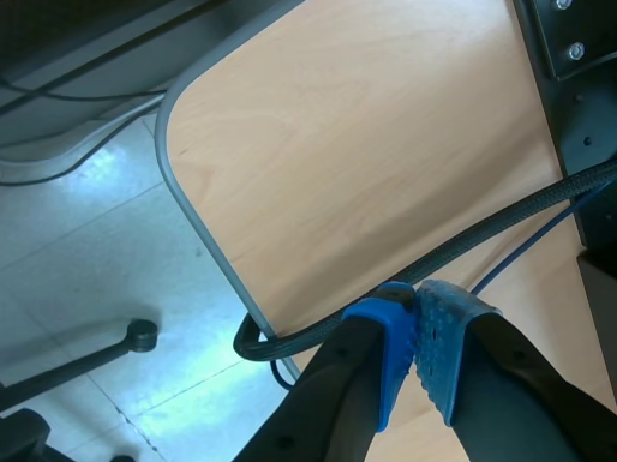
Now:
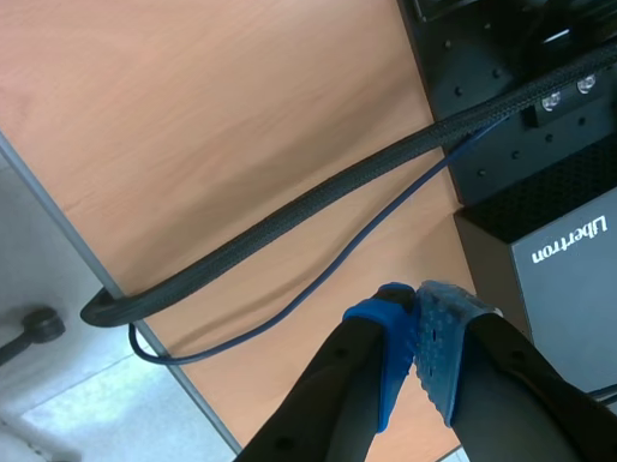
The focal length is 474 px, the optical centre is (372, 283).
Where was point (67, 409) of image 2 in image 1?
[180, 411]
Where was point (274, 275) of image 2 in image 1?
hidden
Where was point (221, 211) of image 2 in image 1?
[361, 260]
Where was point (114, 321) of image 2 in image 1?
[264, 357]
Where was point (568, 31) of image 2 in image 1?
out of view
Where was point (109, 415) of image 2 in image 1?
[215, 419]
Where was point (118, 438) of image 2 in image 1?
[222, 440]
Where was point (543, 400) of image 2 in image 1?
on the gripper
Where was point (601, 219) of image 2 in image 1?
out of view
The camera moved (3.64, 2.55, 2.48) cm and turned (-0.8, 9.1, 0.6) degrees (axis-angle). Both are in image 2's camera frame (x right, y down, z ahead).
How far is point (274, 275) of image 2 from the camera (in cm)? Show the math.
In image 1: hidden, so can't triangulate
Depth ~ 33.1 cm
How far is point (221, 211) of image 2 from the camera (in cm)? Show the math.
In image 1: (361, 260)
Lens distortion: small
Corrected for the turn = (361, 260) rotated by (0.8, -9.1, -0.6) degrees = (284, 253)
Disparity in x = 284 - 221 = 63 px
Pixels from centre = 284 - 372 = -88 px
Depth = (focal length * move right - pixels from centre * move ahead) / disparity = (474 * 3.64 - (-88) * 2.48) / 63 = (1725.36 - (-218.24)) / 63 = 1943.6 / 63 = 30.9 cm
